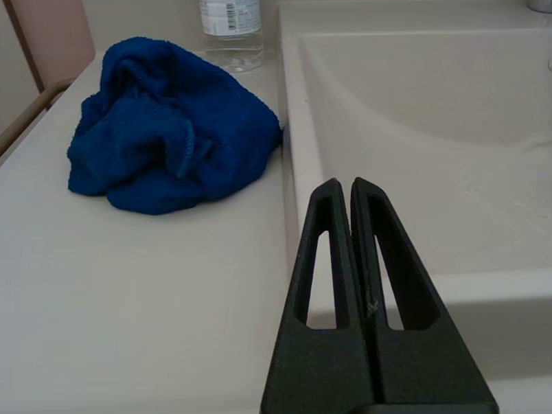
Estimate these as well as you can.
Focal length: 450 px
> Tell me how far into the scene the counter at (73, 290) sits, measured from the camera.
10.2 inches
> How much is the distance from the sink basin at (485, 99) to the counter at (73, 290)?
16.7 inches
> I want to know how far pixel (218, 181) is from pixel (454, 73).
11.7 inches
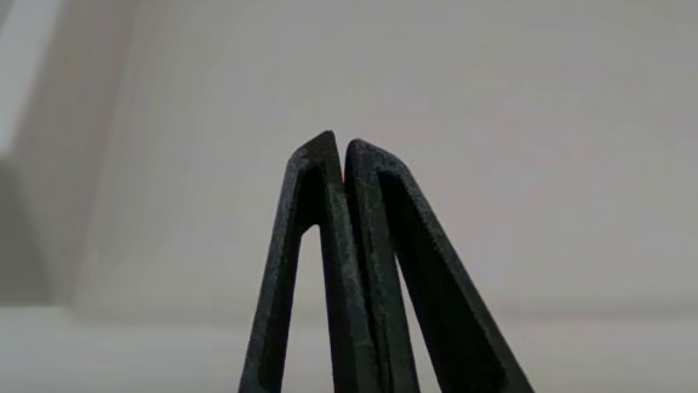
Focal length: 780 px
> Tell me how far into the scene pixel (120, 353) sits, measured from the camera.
8.4 inches
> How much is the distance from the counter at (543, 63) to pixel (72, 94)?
7.7 inches
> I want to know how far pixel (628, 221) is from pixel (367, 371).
8.2 inches
